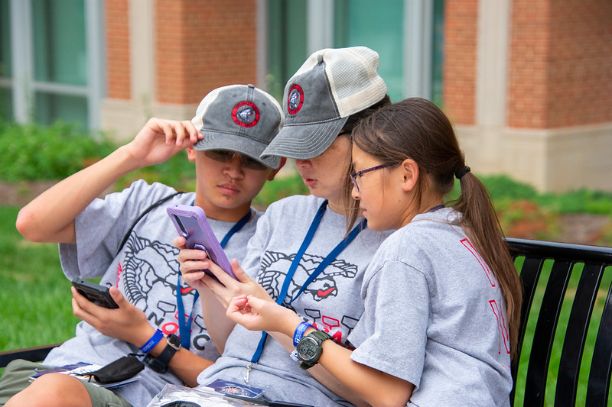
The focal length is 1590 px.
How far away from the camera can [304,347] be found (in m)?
4.45

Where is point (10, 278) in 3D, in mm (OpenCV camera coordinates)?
(-2280, 578, 12224)

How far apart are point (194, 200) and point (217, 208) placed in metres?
0.19

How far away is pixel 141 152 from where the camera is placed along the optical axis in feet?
19.0

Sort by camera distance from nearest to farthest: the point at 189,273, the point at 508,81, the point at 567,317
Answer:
the point at 189,273, the point at 567,317, the point at 508,81

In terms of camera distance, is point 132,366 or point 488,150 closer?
point 132,366

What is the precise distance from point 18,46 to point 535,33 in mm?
12559

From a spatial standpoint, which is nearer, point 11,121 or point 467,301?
point 467,301

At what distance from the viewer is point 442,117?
15.6ft

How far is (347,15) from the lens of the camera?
2083 centimetres

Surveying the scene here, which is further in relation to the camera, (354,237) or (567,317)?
(567,317)

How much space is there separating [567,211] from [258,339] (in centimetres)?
1038

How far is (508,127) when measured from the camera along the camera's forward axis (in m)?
17.3

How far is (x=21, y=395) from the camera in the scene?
15.1ft

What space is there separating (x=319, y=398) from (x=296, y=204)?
0.91m

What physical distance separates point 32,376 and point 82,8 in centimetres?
2043

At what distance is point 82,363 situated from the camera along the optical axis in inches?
217

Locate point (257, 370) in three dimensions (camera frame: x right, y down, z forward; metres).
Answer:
(-0.15, 0.53, 5.05)

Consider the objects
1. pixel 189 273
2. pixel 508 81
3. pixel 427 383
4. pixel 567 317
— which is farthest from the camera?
pixel 508 81

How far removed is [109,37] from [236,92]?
17500 millimetres

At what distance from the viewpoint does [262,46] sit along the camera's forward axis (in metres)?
22.8

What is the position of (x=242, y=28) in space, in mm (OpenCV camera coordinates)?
(-895, -2454, 22201)

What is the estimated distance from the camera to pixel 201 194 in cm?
599
